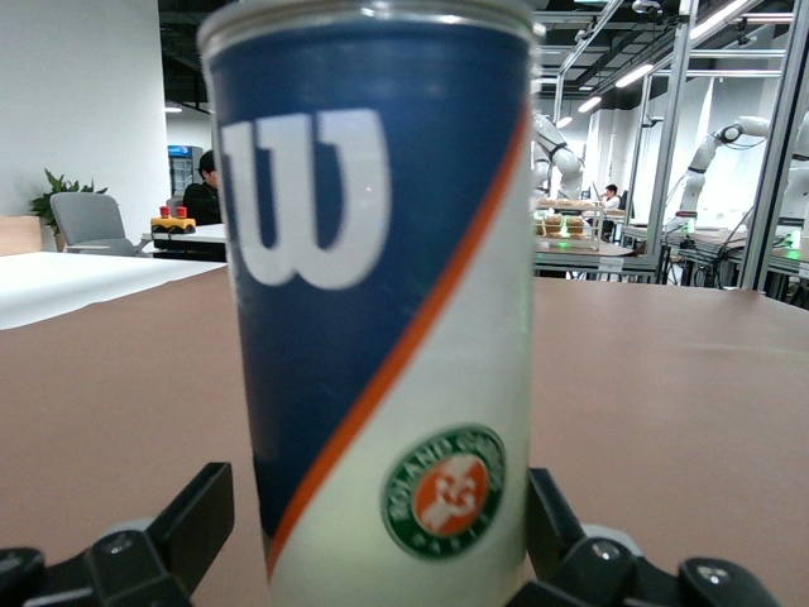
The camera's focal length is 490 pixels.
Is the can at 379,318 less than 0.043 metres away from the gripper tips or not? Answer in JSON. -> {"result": false}
